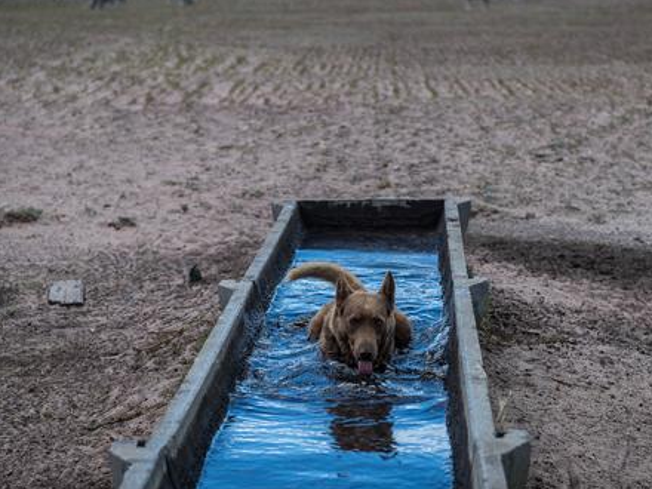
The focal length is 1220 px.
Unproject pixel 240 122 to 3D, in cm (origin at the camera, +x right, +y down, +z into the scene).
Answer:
(-120, -173, 1724)

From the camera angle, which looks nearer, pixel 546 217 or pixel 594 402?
pixel 594 402

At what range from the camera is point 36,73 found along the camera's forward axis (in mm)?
23631

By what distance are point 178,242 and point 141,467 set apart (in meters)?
5.86

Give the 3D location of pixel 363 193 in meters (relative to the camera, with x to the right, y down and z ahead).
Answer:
(0.39, -0.52, 12.48)

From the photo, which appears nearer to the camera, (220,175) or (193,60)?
(220,175)

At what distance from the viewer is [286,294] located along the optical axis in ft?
29.4

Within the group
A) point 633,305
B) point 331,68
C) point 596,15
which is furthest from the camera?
point 596,15

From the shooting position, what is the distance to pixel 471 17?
35.9m

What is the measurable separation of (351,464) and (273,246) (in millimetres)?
3099

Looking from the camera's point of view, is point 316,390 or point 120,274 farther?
point 120,274

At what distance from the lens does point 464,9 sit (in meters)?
39.7

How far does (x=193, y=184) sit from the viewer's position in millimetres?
13134

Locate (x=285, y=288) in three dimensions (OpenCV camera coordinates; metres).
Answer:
(-0.30, 0.32, 9.07)

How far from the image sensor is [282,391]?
7.07 meters

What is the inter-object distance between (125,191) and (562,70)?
11.8 metres

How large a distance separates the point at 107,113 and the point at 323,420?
1250 cm

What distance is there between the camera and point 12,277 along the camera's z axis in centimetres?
986

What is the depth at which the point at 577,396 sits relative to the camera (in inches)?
284

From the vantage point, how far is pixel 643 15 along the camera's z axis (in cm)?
3533

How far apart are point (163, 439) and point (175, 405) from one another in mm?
470

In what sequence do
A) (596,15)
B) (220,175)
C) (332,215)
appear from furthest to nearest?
(596,15)
(220,175)
(332,215)

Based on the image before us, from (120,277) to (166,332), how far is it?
158cm
